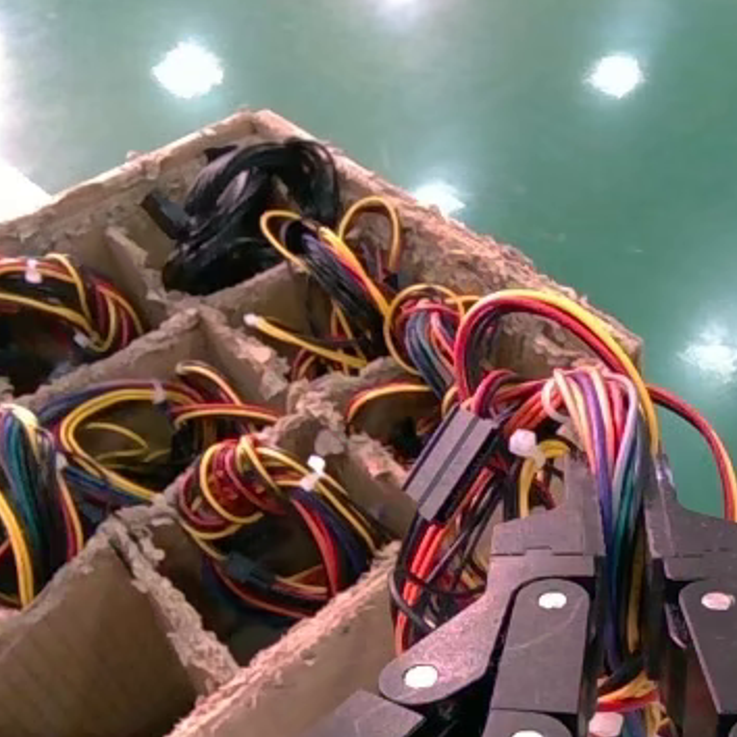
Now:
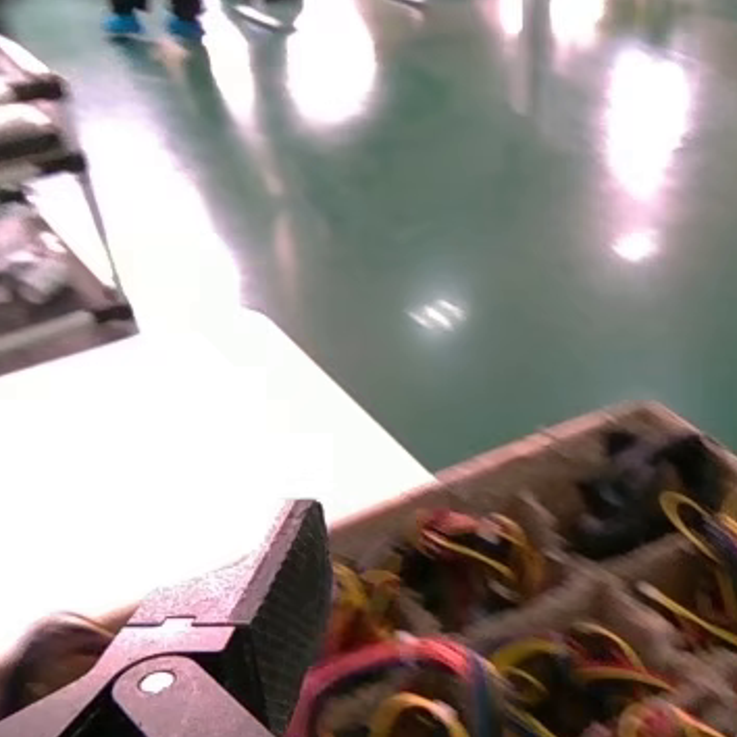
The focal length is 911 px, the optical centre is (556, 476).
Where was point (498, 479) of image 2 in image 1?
[75, 215]
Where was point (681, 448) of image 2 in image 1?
[283, 158]
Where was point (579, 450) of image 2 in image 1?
[173, 172]
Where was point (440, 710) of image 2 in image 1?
out of view
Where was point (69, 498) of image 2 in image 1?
out of view
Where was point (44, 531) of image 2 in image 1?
out of view
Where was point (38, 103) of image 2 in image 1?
out of view
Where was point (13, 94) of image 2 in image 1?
out of view
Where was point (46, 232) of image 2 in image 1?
out of view
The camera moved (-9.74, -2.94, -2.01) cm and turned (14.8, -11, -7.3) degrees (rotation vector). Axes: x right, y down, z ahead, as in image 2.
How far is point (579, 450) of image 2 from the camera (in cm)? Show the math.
In image 1: (173, 172)
Lens distortion: small
Corrected for the turn = (173, 172) rotated by (-14.8, 11, 7.3) degrees = (403, 397)
Shift in x = 403 - 579 = -176 px
Pixels from centre = 403 - 556 = -153 px
Depth = (focal length * move right - pixels from centre * move ahead) / shift = (911 * (-9.74) - (-153) * (-2.01)) / (-176) = (-8873.14 - 307.53) / (-176) = -9180.67 / (-176) = 52.2 cm
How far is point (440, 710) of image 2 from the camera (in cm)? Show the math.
In image 1: out of view, so can't triangulate
Depth by eye ≈ 35.5 cm
